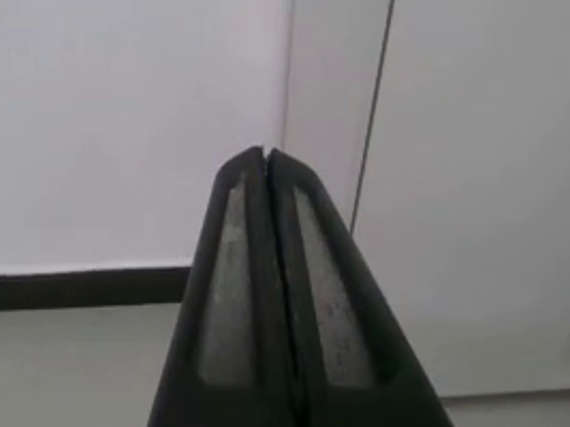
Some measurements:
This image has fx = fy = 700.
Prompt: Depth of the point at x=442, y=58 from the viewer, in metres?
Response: 0.510 metres.

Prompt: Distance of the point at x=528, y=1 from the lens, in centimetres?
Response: Looks like 49.5 centimetres.

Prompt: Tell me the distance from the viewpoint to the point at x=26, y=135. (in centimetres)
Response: Depth: 81.6 centimetres.

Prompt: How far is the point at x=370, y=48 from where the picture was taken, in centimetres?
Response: It's about 50.3 centimetres away.

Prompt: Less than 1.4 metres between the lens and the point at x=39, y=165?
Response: Yep

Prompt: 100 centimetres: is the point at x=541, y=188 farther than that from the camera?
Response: Nope

